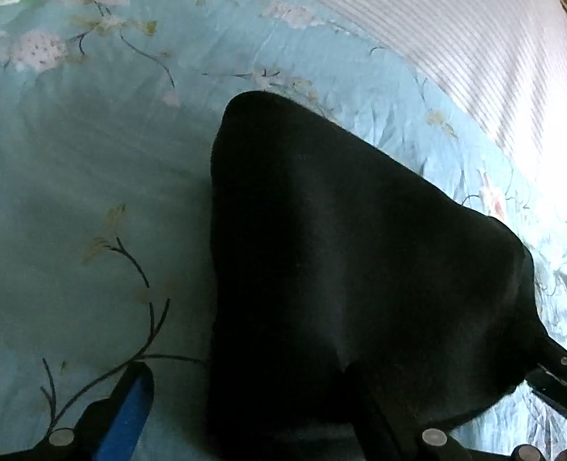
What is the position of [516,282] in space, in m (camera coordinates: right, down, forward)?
(0.156, 0.028, 0.194)

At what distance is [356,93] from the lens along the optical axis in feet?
1.194

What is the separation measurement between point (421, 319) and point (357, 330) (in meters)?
0.037

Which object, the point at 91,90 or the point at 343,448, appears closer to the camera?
the point at 343,448

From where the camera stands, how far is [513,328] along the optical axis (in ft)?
0.603

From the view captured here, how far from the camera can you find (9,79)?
152 millimetres

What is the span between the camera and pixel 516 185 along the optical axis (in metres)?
0.525

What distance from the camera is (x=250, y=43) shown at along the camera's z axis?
1.046ft

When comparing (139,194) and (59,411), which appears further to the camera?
(139,194)

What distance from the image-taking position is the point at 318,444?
11.6 cm

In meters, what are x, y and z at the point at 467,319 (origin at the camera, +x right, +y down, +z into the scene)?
(0.094, 0.041, 0.155)

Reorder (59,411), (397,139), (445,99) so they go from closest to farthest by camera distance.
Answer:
1. (59,411)
2. (397,139)
3. (445,99)

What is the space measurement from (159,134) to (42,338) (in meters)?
0.134

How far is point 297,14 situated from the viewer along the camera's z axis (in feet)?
1.256

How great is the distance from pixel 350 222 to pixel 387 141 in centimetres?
23.7

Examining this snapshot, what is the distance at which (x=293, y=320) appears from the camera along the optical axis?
111mm

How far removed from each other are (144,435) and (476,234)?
0.646 feet

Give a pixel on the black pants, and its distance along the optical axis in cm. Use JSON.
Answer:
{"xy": [340, 280], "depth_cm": 12.9}
